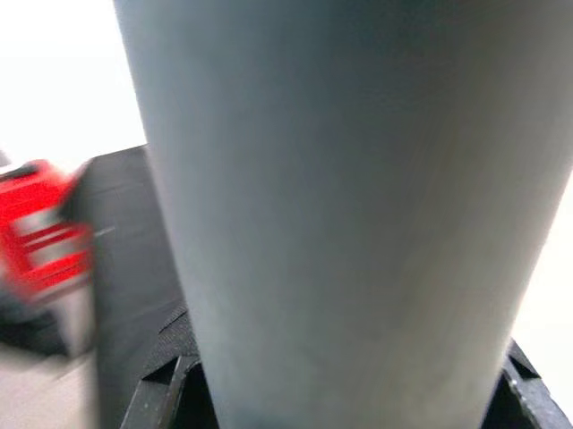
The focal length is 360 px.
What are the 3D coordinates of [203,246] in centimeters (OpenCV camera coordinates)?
(-1.1, 0.5, 5.1)

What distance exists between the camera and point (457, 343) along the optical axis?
2.09 inches

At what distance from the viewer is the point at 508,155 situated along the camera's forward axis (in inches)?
1.64

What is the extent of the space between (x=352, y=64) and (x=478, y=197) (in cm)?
2.1

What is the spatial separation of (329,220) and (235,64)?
0.02 m

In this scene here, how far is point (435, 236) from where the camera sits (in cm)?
4.3

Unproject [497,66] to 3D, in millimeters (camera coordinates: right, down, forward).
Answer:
(23, -15, 38)

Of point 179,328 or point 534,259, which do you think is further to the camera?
point 179,328

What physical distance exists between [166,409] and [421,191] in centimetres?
5.4

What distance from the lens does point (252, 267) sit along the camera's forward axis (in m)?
0.05

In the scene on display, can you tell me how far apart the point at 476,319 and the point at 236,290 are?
0.03 metres

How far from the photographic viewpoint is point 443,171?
0.134 ft

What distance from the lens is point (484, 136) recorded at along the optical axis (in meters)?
0.04

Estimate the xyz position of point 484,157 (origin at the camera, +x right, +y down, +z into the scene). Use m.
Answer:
(0.023, -0.006, 0.041)

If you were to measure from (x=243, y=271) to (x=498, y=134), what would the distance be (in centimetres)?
3.5

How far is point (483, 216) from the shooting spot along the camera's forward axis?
43 mm

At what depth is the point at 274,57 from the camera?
0.127 feet

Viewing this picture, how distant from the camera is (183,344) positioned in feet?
0.23

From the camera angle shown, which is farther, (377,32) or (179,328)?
(179,328)

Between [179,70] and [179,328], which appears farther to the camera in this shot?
[179,328]
